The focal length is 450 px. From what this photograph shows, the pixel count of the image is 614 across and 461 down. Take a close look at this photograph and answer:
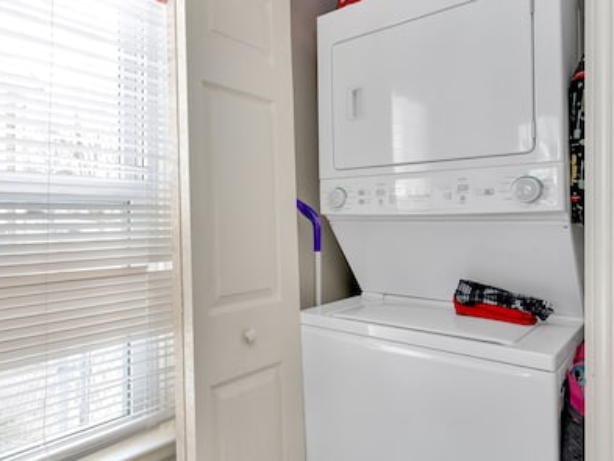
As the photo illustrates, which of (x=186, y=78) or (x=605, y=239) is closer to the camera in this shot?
(x=605, y=239)

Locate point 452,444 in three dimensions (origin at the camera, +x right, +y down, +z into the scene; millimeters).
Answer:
(403, 615, 1409)

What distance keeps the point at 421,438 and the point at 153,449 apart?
842 millimetres

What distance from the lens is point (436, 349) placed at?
144 cm

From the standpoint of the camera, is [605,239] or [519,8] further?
[519,8]

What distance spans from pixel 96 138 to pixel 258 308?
0.79 meters

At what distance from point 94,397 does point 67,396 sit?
0.31ft

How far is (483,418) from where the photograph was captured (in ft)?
4.46

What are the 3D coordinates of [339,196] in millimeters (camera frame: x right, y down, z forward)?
(110, -129, 1726)

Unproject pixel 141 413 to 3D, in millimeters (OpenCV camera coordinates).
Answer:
(-568, 623, 1487)

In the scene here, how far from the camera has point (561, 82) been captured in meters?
1.35

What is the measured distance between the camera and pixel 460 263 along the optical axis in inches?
67.8

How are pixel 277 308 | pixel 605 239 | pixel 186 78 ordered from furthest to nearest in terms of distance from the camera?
1. pixel 277 308
2. pixel 186 78
3. pixel 605 239

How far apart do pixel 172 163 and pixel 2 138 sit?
1.60ft

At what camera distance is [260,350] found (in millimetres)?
1605

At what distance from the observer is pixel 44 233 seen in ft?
3.93

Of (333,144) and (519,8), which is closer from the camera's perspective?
(519,8)

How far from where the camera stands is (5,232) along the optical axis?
1110 mm

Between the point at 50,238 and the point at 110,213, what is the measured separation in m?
0.21

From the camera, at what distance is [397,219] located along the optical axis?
67.3 inches

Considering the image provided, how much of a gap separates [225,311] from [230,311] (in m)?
0.02

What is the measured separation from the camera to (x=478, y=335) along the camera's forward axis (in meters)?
1.41

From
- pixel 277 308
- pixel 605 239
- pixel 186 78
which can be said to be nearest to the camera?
pixel 605 239
